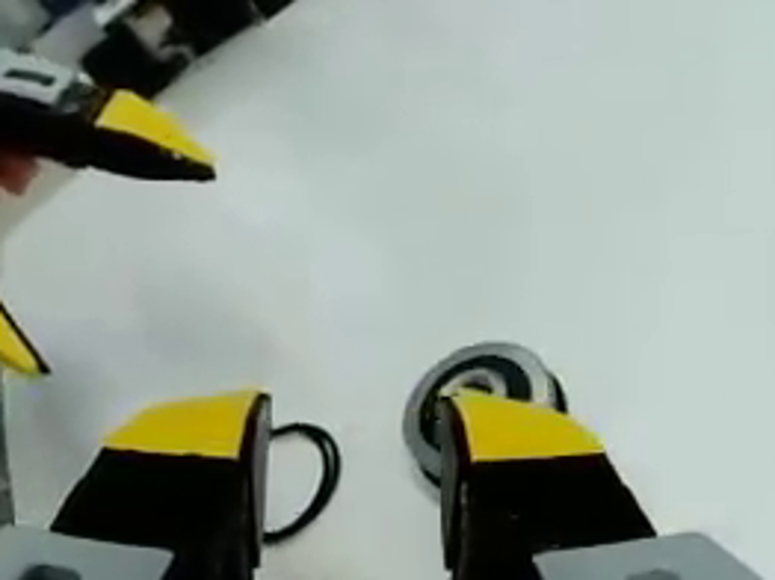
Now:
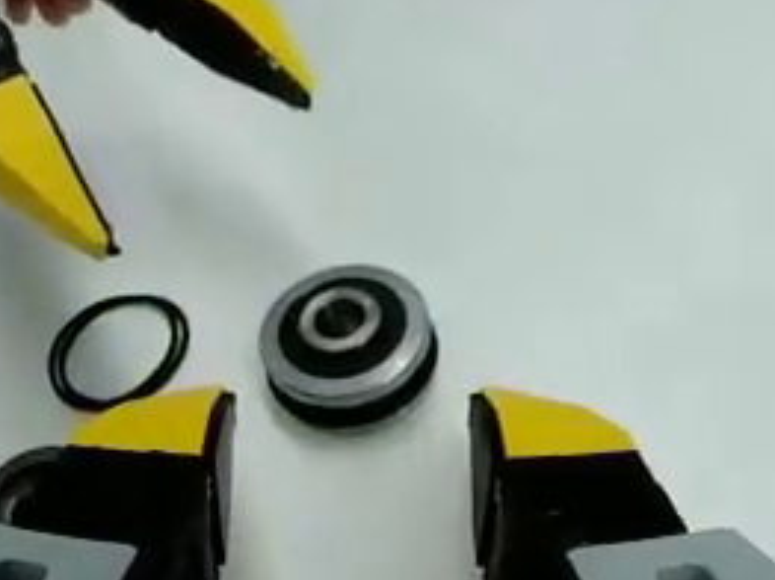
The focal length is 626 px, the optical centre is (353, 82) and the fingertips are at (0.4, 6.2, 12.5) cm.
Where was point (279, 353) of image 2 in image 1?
[421, 439]
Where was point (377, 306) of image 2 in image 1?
[501, 378]
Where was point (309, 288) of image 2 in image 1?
[437, 377]
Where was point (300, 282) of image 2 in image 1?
[428, 374]
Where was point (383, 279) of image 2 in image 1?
[500, 352]
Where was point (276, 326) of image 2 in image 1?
[416, 417]
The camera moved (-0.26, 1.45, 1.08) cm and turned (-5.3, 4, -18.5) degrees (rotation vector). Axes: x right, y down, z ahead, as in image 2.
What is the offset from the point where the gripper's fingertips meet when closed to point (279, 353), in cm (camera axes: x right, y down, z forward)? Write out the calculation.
In image 1: (421, 439)
Lens distortion: too large to triangulate
Depth by eye ≈ 13.8 cm
Right of the camera ≈ -1.8 cm
Down from the camera ≈ 6.4 cm
Offset = (right, down, depth) - fingertips = (-1.8, 6.4, 13.8) - (0.4, 6.2, 12.5) = (-2.2, 0.2, 1.3) cm
Would the fingertips close on that exact spot? maybe
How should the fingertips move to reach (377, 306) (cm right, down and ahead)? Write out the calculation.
In image 1: (501, 378)
Lens distortion: too large to triangulate
Depth by eye ≈ 14.3 cm
Right of the camera ≈ 0.6 cm
Down from the camera ≈ 5.4 cm
Offset = (right, down, depth) - fingertips = (0.6, 5.4, 14.3) - (0.4, 6.2, 12.5) = (0.2, -0.8, 1.8) cm
Would the fingertips close on that exact spot? no
